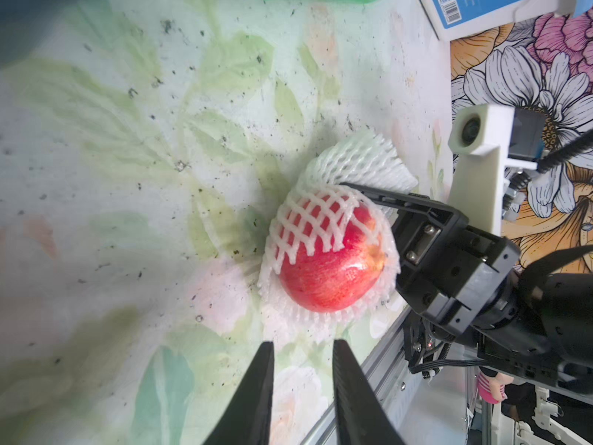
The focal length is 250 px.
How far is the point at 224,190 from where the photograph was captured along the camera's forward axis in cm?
13.4

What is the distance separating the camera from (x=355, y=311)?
140 mm

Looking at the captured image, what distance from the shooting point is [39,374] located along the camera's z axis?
3.43 inches

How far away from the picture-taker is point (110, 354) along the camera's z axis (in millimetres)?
101

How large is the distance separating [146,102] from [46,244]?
6.1 cm

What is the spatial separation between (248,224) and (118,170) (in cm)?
6.5

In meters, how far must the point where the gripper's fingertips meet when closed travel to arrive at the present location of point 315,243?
0.048

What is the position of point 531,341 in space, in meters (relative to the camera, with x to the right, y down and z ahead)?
(0.180, 0.085, 0.185)

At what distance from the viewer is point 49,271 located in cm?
8.8

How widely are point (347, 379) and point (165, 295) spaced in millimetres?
85

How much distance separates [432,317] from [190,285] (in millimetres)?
144

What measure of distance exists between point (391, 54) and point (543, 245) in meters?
0.533

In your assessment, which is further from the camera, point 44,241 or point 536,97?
point 536,97

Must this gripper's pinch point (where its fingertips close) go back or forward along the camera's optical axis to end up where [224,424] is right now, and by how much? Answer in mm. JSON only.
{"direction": "back", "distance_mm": 35}

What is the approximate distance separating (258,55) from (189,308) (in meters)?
0.138

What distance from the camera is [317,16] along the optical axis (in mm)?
185

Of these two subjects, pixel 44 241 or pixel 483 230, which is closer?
pixel 44 241

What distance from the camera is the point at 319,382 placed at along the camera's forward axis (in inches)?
7.83

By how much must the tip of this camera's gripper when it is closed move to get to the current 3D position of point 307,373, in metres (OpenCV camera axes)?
(0.005, 0.057, 0.092)

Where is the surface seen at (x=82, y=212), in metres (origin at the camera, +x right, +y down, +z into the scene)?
(-0.077, -0.003, 0.093)

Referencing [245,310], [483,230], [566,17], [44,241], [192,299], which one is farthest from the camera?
[566,17]

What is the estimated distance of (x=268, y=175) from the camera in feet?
0.509

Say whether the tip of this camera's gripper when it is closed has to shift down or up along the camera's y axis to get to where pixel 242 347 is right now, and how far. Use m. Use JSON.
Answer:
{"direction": "down", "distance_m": 0.019}

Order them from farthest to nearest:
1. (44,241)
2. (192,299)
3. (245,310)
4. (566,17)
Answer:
(566,17) → (245,310) → (192,299) → (44,241)

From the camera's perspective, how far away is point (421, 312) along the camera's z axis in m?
0.158

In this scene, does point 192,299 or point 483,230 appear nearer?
point 192,299

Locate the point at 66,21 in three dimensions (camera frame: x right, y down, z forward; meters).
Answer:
(-0.080, -0.065, 0.087)
